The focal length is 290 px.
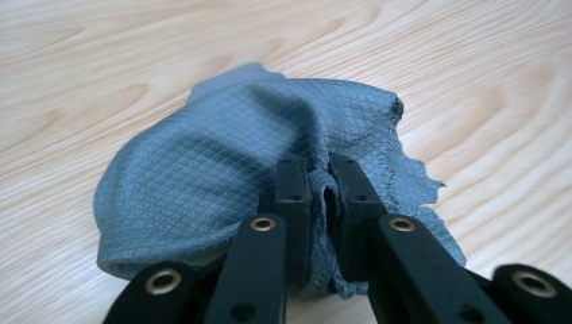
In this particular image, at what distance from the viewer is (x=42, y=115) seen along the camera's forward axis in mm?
143

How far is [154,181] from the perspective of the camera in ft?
0.314

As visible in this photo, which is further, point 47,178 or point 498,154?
point 498,154

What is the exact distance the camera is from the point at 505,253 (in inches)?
4.91

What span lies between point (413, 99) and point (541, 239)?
90mm

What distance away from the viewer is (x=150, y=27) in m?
0.182

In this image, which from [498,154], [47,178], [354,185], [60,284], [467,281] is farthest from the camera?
[498,154]

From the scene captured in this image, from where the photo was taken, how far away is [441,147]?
0.497ft

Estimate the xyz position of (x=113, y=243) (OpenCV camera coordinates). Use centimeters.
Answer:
(-5.1, 2.4, 8.6)

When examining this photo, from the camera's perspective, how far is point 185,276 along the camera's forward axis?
0.059 metres

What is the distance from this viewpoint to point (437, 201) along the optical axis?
132 millimetres

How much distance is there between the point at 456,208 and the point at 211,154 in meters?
0.112

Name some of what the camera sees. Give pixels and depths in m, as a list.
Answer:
- cloth (216,155): 0.102 m

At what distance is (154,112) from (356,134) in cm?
10.1

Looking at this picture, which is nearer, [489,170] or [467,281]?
[467,281]

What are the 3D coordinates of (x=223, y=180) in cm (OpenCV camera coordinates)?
(-2.2, 0.6, 10.2)

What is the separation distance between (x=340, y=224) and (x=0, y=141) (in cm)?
15.8

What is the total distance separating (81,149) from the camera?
0.135 metres
